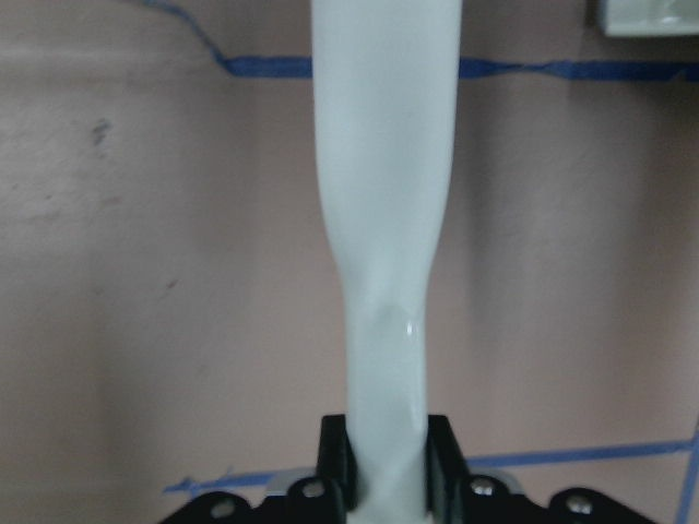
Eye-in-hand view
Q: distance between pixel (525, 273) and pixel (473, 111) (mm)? Approx. 97 mm
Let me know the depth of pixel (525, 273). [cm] Approx. 29.2 cm
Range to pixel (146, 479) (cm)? Approx. 30.5 cm
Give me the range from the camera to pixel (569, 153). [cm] Approx. 27.5 cm
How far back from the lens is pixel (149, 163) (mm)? Approx. 252 mm
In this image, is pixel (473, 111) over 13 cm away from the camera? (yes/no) Yes
